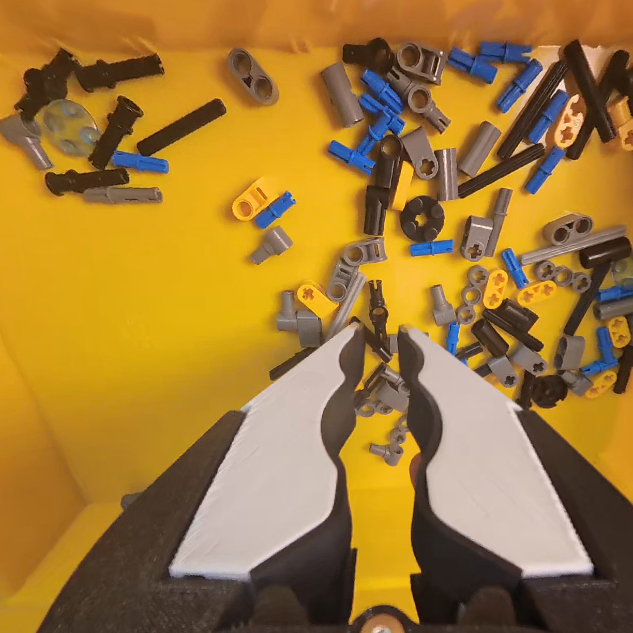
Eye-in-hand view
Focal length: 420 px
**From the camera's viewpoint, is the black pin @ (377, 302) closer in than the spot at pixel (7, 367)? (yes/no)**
yes

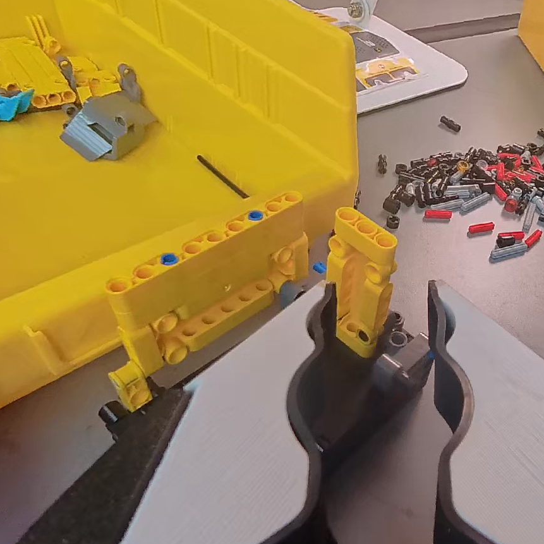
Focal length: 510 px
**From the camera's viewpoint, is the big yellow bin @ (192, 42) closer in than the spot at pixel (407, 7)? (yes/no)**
yes

